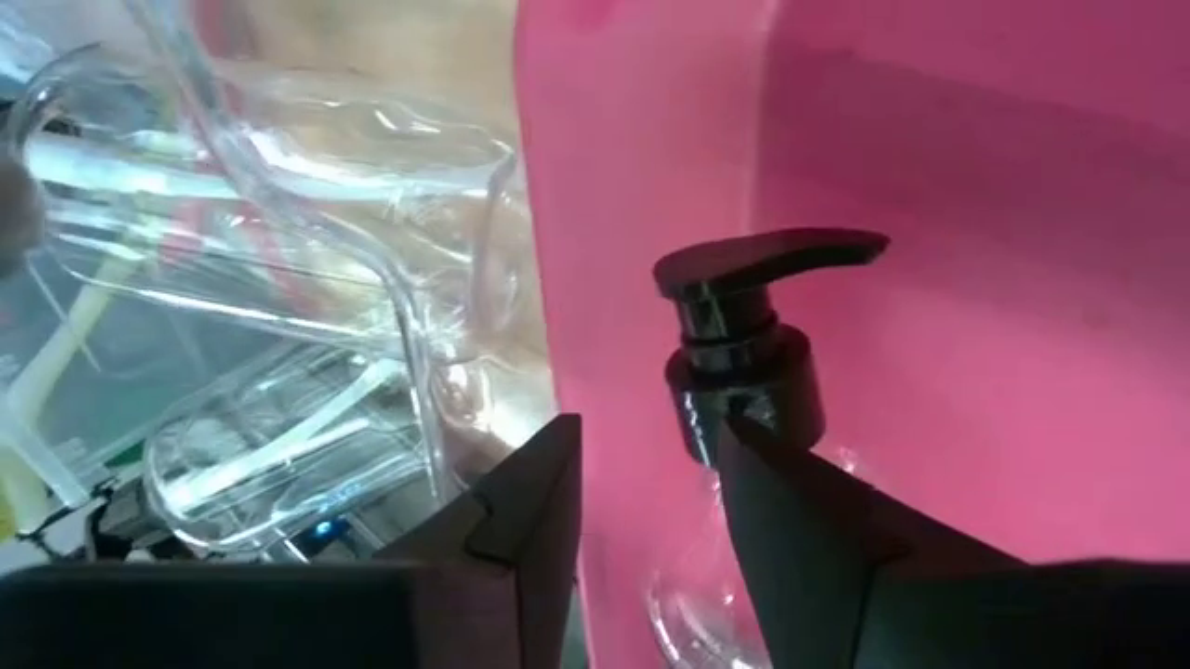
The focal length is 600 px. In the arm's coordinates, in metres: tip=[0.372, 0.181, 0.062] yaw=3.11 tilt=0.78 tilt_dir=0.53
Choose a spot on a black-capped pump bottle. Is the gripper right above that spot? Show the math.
Black-capped pump bottle: at (755, 354)
Spot straight below the gripper: (796, 295)
Offset right in the picture ~ 0.008 m, ignoring height (the point only appears left of the landing spot because of the viewpoint)
Offset up in the picture ~ 0.016 m, ignoring height (the point only appears below the landing spot because of the viewpoint)
Picture right, in the arm's axes = (cos(yaw), sin(yaw)) = (cos(3.11), sin(3.11)) = (-1.000, 0.032)
Picture up, in the arm's axes = (-sin(yaw), cos(yaw)) = (-0.032, -1.000)
Move = offset right * picture right + offset up * picture up = 0.008 * (-1.000, 0.032) + 0.016 * (-0.032, -1.000) = (-0.009, -0.016) m
Goal = tip + move = (0.372, 0.181) + (-0.009, -0.016) = (0.363, 0.165) m
Length of the move = sqrt((-0.009)**2 + (-0.016)**2) = 0.018 m
Lined up (within 0.02 m)? 0.018 < 0.02, so yes
